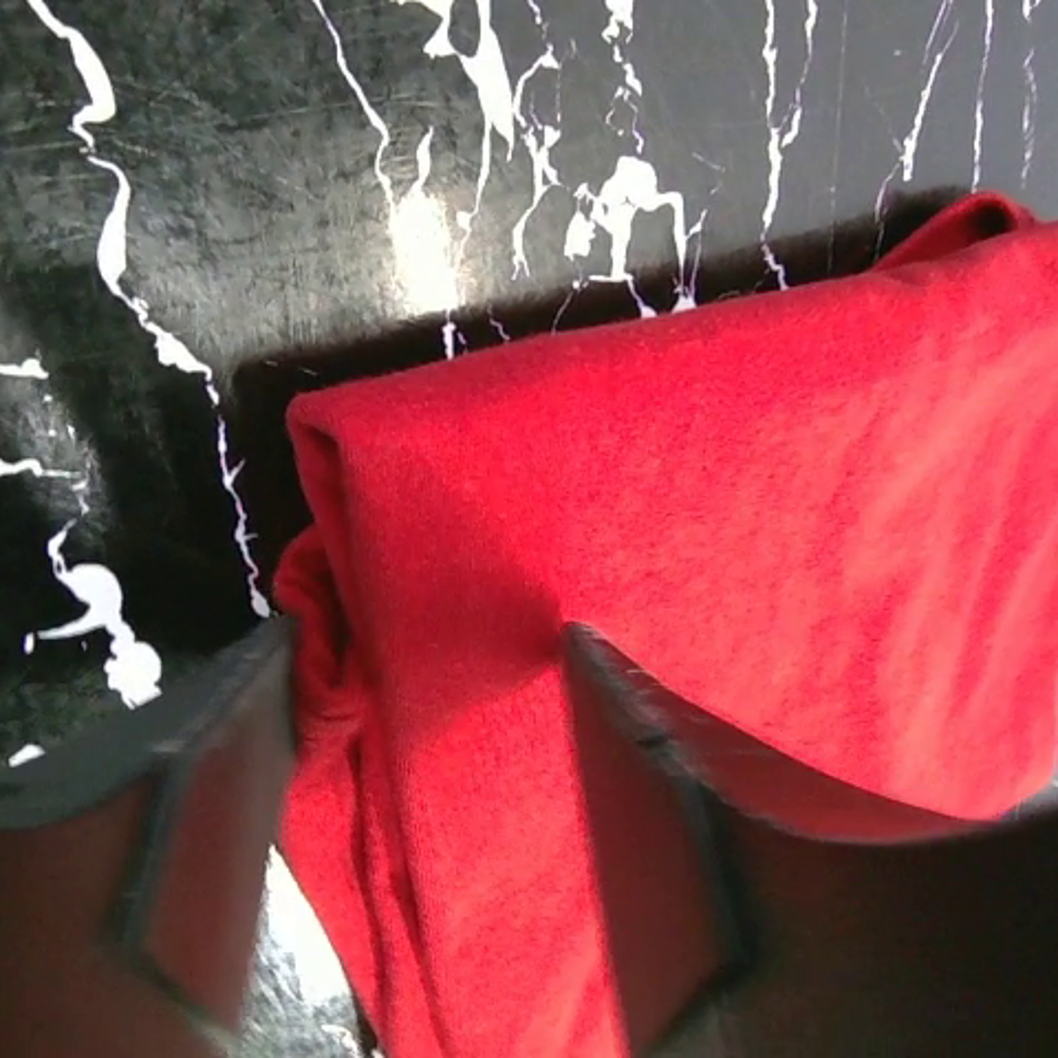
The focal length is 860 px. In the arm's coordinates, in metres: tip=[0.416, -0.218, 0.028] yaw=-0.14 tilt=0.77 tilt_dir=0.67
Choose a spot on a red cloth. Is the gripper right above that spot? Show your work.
Red cloth: at (812, 497)
Going straight down, the gripper lands at: (428, 648)
Offset right in the picture ~ 0.084 m
Offset up in the picture ~ 0.018 m
Picture right, in the arm's axes = (cos(yaw), sin(yaw)) = (cos(-0.14), sin(-0.14)) = (0.990, -0.140)
Picture up, in the arm's axes = (-sin(yaw), cos(yaw)) = (0.140, 0.990)
Move = offset right * picture right + offset up * picture up = 0.084 * (0.990, -0.140) + 0.018 * (0.140, 0.990) = (0.086, 0.006) m
Target = tip + move = (0.416, -0.218) + (0.086, 0.006) = (0.502, -0.212) m
Length of the move = sqrt(0.086**2 + 0.006**2) = 0.086 m
Lined up (within 0.02 m)? 0.086 >= 0.02, so no
